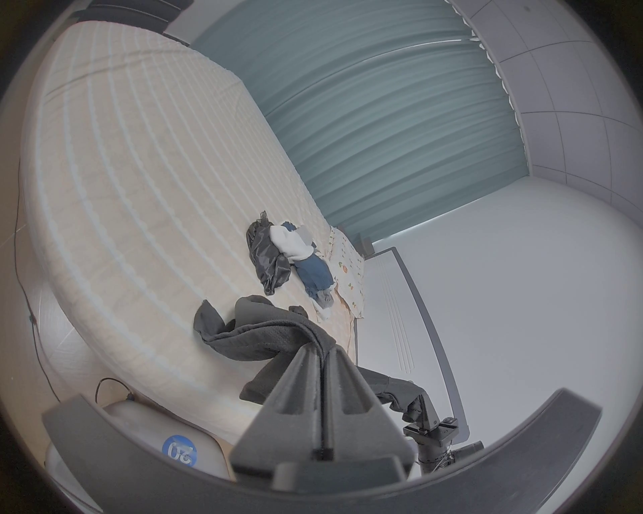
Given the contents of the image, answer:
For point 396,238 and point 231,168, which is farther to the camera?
point 396,238

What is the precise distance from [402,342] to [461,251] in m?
0.832

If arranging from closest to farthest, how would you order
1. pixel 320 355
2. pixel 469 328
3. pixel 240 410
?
pixel 320 355
pixel 240 410
pixel 469 328

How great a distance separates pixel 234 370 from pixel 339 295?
31.47 inches

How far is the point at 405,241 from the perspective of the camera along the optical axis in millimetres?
1591

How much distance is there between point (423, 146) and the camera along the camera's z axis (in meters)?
1.337

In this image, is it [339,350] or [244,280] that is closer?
[339,350]

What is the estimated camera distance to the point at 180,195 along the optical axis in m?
0.337

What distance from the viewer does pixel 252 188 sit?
2.093 feet

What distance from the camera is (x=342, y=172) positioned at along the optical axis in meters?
1.588

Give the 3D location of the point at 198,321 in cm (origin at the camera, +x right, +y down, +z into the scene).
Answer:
(-23.2, 12.3, 27.7)

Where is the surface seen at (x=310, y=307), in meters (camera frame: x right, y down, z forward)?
(-0.042, 0.209, 0.698)

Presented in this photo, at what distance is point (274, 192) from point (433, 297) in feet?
3.485

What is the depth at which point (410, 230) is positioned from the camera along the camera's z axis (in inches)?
67.51

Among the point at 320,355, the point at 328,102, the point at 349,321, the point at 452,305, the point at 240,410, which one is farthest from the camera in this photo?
the point at 328,102

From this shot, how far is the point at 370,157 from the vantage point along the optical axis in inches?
58.18

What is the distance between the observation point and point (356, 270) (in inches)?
52.31

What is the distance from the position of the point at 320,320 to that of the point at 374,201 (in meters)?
1.405

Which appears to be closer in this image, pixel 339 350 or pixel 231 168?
pixel 339 350

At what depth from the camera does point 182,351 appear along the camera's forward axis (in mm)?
234

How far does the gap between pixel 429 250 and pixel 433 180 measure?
0.792 metres

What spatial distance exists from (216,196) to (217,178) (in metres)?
0.081

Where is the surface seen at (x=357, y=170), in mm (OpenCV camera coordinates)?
(358, -838, 1558)
